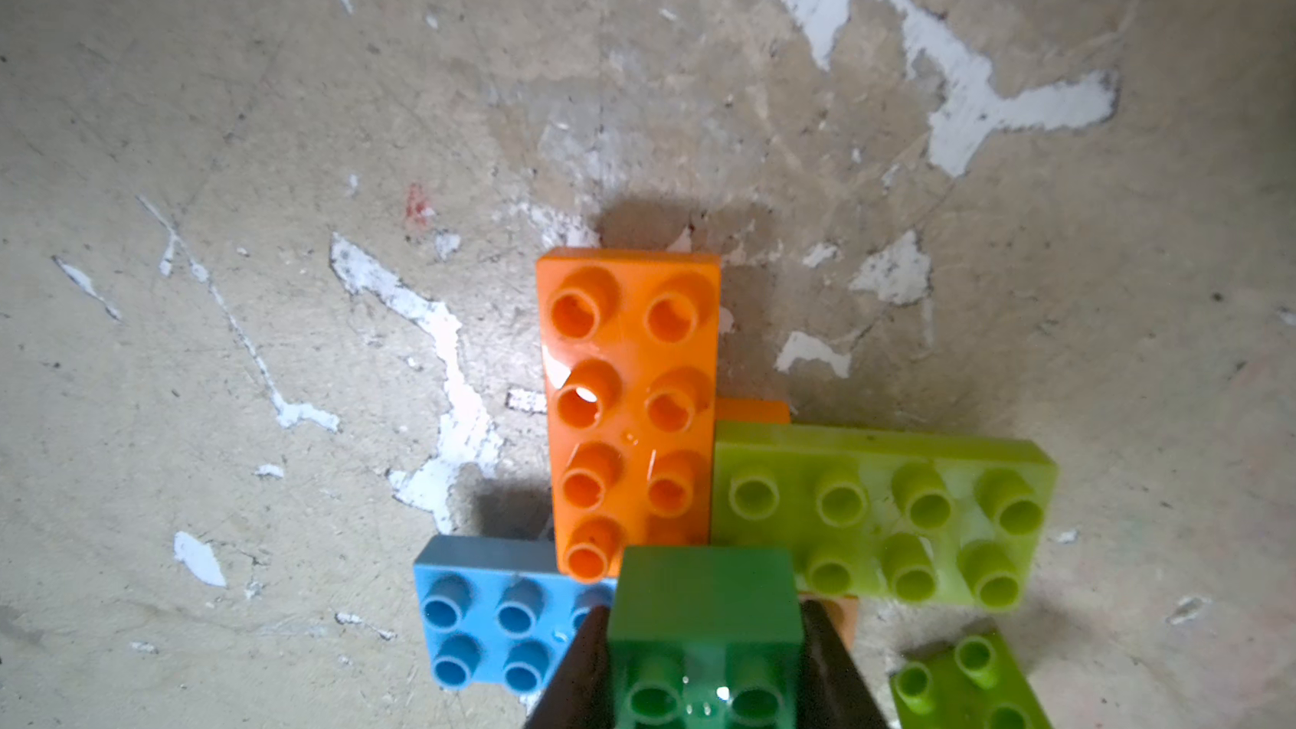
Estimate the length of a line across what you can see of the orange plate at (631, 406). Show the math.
Real size ~ 3.0 cm
Opposite edges: (548, 414), (716, 418)
Size in pixels = sqrt((716 - 548)**2 + (418 - 414)**2) = 168 px
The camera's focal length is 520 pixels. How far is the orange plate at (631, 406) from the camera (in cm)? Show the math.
Distance = focal length * real size / size in pixels = 520 * 3.0 / 168 = 9.3 cm
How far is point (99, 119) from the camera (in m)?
0.10
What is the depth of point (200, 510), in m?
0.13
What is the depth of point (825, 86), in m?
0.09
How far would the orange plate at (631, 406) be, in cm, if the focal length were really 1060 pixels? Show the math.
Distance = focal length * real size / size in pixels = 1060 * 3.0 / 168 = 18.9 cm
